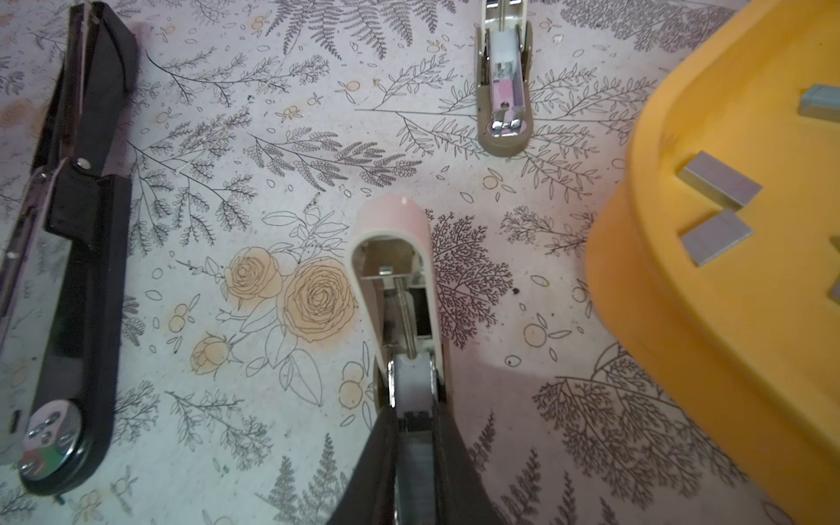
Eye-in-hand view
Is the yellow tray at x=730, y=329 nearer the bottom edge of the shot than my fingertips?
No.
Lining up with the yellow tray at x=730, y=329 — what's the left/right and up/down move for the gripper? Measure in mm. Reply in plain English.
Move the gripper 63 mm to the right and 49 mm up.
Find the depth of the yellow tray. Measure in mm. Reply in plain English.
That's 58 mm.
